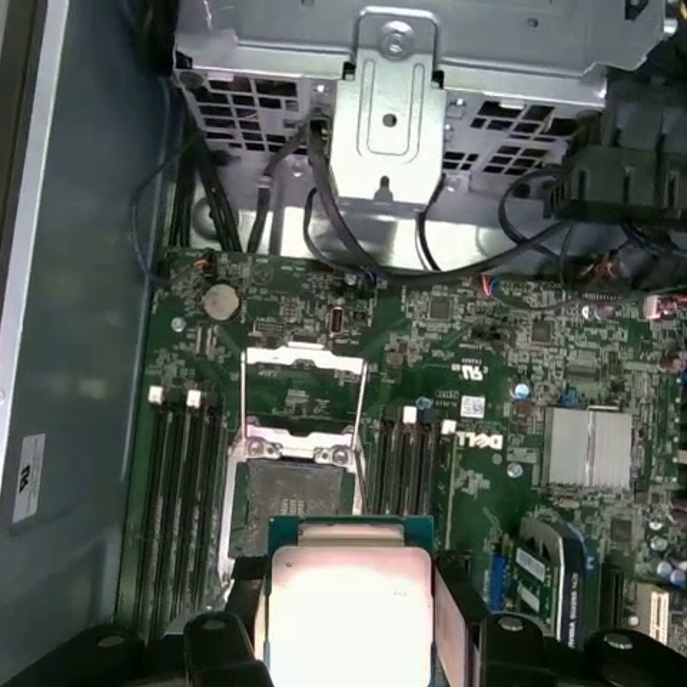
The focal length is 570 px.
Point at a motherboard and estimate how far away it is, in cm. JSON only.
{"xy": [307, 390], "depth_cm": 31.8}
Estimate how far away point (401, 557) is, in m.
0.149
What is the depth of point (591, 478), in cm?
30.4
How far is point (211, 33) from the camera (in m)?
0.250
